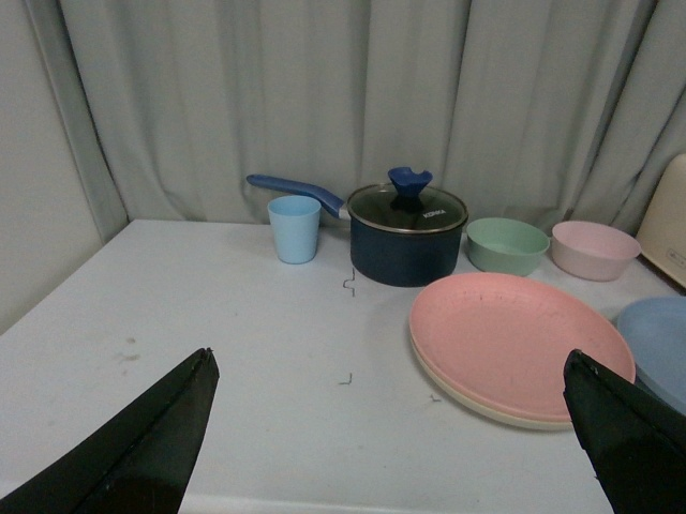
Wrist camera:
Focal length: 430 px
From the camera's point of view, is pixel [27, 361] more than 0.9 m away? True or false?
false
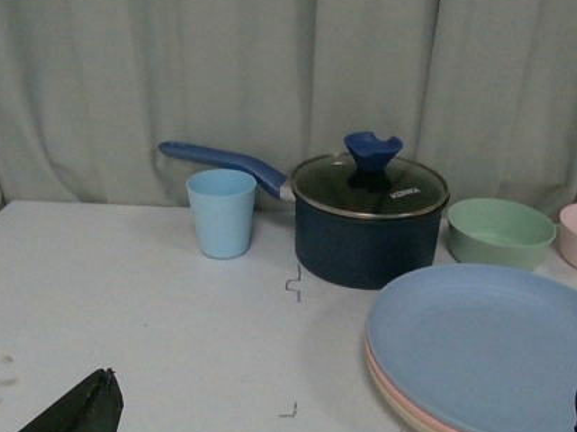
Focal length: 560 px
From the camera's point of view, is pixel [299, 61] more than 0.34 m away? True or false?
true
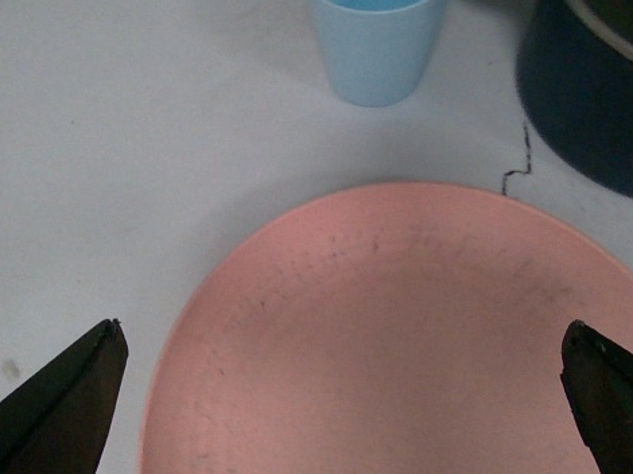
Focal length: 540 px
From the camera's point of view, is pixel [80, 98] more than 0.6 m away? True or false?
false
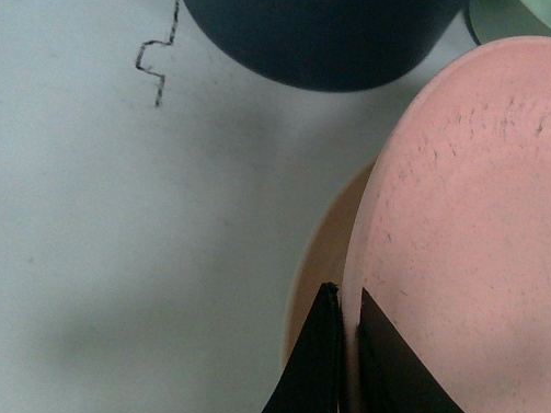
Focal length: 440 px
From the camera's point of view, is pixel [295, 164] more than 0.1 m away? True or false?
true
